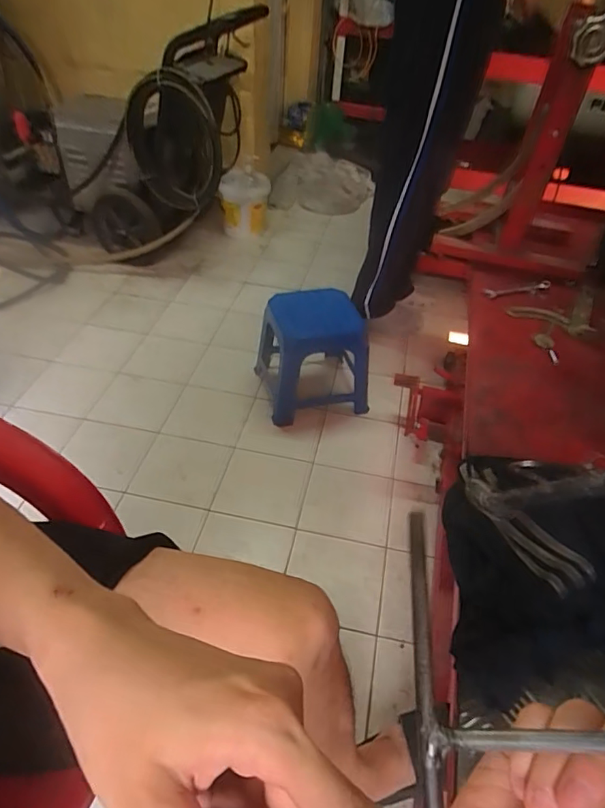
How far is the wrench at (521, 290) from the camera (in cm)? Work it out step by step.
Edge pixels: (483, 294), (551, 285)
True size across the view ≈ 12.3 cm
Size in pixels = √((551 − 483)² + (294 − 285)²) = 69 px
Focal length ≈ 510 px
Distance = focal length × true size / size in pixels = 510 × 12.3 / 69 = 90.9 cm
